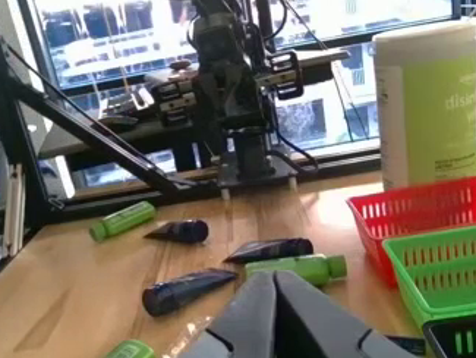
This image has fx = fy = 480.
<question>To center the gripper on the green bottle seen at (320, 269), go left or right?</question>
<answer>right</answer>
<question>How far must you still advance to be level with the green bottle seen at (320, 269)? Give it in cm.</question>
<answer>about 30.5 cm</answer>
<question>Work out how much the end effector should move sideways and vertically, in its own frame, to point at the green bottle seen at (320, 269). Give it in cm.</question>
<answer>right by 7.0 cm, down by 15.8 cm</answer>
